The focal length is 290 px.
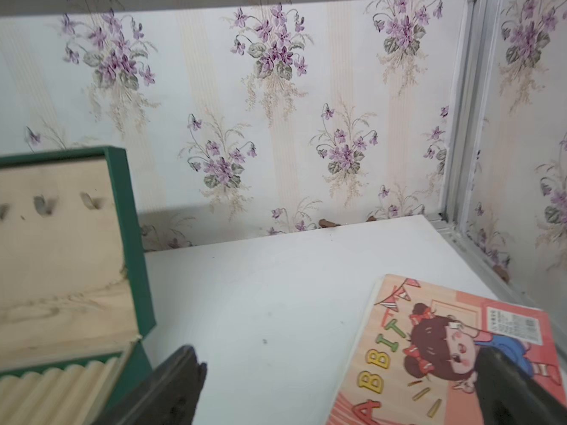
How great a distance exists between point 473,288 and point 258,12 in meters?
0.476

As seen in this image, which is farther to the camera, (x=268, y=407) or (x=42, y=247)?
(x=42, y=247)

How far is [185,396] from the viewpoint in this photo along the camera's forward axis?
10.0 centimetres

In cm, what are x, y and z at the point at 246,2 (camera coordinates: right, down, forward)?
(-5.0, -28.6, 41.9)

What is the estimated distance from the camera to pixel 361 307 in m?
0.359

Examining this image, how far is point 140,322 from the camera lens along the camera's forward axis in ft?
1.022

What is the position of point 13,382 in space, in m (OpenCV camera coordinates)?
(-0.220, 0.131, 0.290)

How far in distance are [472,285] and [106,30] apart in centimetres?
60.2

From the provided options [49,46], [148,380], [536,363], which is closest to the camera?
[148,380]

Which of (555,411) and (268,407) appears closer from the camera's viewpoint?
(555,411)

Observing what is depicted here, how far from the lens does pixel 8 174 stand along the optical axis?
30.5cm

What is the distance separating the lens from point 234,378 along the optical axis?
313 millimetres

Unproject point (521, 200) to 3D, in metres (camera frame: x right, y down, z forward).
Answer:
(0.368, -0.017, 0.386)

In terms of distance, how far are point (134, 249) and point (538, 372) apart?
408 millimetres

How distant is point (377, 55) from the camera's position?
17.51 inches

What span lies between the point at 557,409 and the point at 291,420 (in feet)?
0.837

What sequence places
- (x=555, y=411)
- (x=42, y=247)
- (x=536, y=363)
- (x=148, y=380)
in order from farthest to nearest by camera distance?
(x=42, y=247) > (x=536, y=363) > (x=148, y=380) > (x=555, y=411)

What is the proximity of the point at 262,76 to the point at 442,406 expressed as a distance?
1.504 ft

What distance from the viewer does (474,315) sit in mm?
307

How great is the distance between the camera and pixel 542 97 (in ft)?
1.078

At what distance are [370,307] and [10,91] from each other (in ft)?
1.880

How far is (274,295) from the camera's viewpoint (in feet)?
1.322
